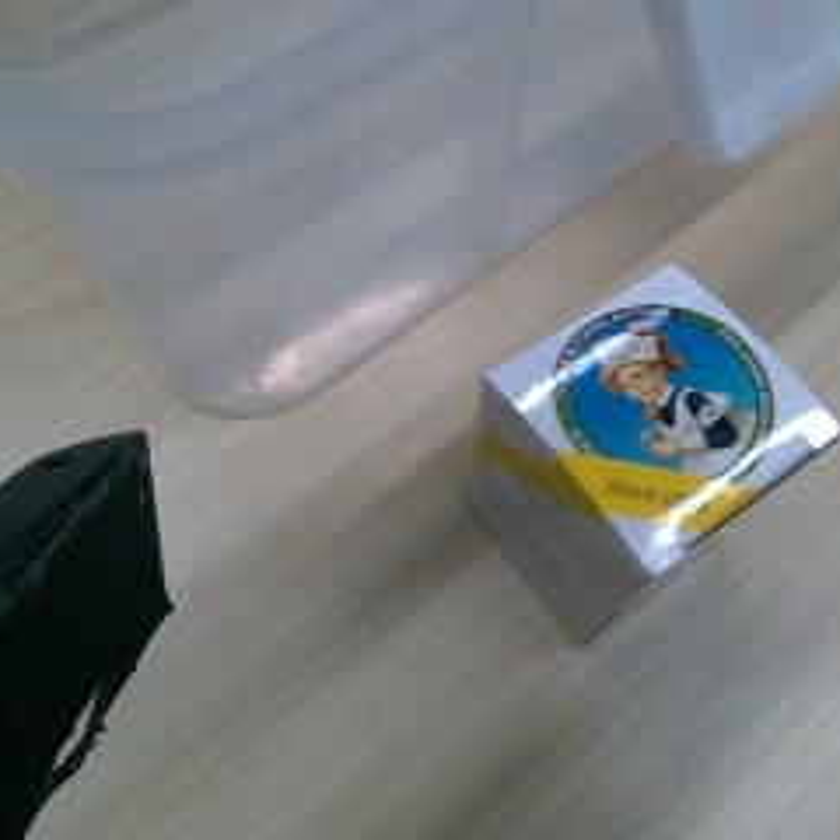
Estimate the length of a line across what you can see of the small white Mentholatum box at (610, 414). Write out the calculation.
Physical span ≈ 4.3 cm
Edge pixels: (549, 339), (708, 535)
Apparent span = √((708 - 549)² + (535 - 339)²) = 252 px
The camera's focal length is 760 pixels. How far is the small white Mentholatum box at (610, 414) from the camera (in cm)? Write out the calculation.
Distance from the camera = focal length × physical span / apparent span = 760 × 4.3 / 252 = 13.0 cm
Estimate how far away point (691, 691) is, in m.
0.171
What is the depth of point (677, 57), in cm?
16.4
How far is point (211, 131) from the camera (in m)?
0.124
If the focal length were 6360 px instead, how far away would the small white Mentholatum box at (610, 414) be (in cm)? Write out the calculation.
Distance from the camera = focal length × physical span / apparent span = 6360 × 4.3 / 252 = 108.5 cm
